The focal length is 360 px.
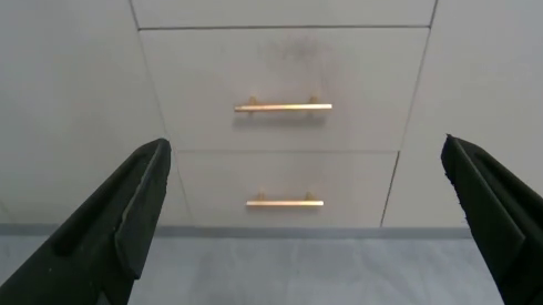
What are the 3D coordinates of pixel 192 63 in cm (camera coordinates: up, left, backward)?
(13.1, 11.7, -54.0)

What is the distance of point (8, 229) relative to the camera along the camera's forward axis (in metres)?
0.880

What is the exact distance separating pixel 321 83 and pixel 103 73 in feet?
1.096

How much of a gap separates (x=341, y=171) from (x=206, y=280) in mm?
369

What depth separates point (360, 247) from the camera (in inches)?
32.22

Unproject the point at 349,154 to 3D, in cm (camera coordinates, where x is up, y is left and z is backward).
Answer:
(-0.4, -14.4, -66.3)

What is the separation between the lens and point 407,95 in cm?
56.8

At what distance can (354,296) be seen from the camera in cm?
73.4

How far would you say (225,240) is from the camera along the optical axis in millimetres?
843

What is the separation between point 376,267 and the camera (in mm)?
780

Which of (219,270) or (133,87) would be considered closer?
(133,87)

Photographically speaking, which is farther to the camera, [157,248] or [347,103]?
[157,248]

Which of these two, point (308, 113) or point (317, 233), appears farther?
point (317, 233)

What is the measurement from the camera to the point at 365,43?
509 millimetres

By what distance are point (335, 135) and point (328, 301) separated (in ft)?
1.136

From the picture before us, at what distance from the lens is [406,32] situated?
19.51 inches

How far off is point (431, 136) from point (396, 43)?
204 millimetres

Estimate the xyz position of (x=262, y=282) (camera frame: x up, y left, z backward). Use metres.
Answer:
(-0.276, 0.019, -0.769)

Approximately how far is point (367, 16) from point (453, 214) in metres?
0.518

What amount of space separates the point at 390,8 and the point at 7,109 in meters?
0.628

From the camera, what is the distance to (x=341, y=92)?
568 mm
